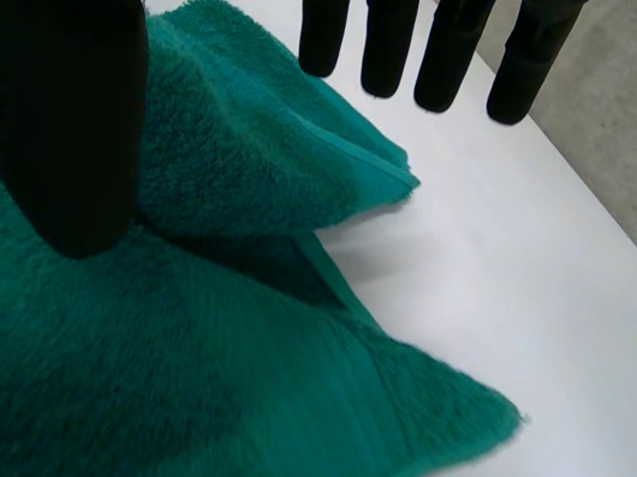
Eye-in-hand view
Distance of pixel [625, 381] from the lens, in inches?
13 in.
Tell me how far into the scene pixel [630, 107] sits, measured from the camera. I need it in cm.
53 cm.
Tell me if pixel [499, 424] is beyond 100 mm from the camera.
Yes.
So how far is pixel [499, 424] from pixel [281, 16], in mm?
301 mm.
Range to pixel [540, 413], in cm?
24 cm.
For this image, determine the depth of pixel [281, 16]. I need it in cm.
35 cm.
